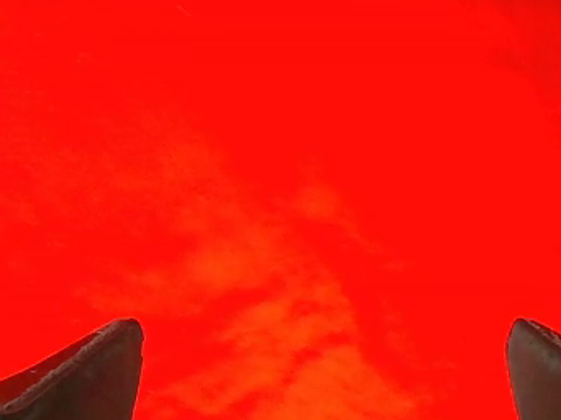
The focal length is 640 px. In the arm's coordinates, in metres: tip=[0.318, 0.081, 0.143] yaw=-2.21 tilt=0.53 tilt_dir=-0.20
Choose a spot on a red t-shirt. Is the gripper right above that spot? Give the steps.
Red t-shirt: at (291, 99)
Spot straight below the gripper: (402, 182)
Gap right in the image: about -0.046 m
Gap up in the image: about 0.033 m
Image right, in the arm's axes = (cos(yaw), sin(yaw)) = (cos(-2.21), sin(-2.21)) = (-0.597, -0.803)
Image up, in the arm's axes = (-sin(yaw), cos(yaw)) = (0.803, -0.597)
Move = gap right * image right + gap up * image up = -0.046 * (-0.597, -0.803) + 0.033 * (0.803, -0.597) = (0.054, 0.017) m
Target = tip + move = (0.318, 0.081) + (0.054, 0.017) = (0.372, 0.098) m
Length of the move = sqrt(0.054^2 + 0.017^2) = 0.057 m
Lined up (within 0.02 m)? 0.057 >= 0.02, so no
